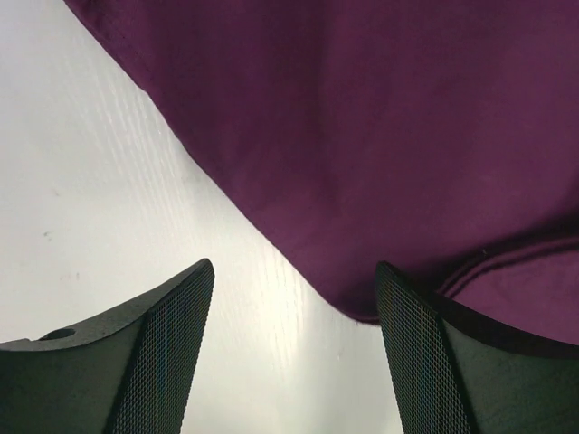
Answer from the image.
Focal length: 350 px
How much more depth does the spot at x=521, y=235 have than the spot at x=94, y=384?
122 millimeters more distance.
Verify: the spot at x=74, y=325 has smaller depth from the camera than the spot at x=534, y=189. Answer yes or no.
yes
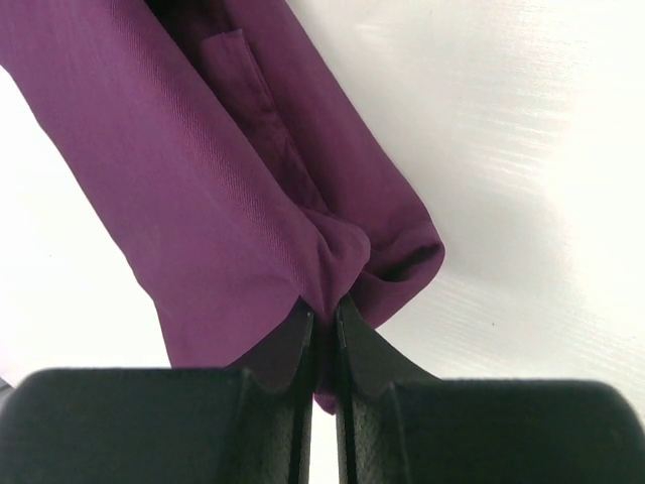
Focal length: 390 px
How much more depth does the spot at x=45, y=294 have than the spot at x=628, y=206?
275 millimeters more distance.
